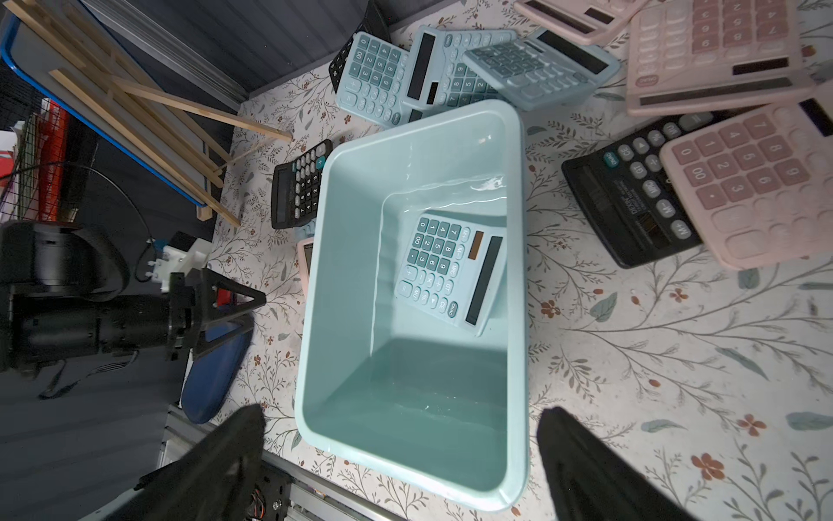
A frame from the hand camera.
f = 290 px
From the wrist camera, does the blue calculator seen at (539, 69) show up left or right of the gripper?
right
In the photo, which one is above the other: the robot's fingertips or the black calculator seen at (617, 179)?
the black calculator seen at (617, 179)
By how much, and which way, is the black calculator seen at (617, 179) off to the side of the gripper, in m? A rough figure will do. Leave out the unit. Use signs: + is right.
0.22
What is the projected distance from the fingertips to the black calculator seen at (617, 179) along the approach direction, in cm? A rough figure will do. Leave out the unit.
24
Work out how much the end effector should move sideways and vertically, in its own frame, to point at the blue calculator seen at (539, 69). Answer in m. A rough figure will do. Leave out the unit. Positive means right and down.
0.16, -0.12
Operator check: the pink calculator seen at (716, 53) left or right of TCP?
right
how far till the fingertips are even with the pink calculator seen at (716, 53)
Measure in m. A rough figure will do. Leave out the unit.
0.28
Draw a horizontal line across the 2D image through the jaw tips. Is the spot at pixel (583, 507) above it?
no
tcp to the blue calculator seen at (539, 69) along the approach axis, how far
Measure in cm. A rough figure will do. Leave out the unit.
33
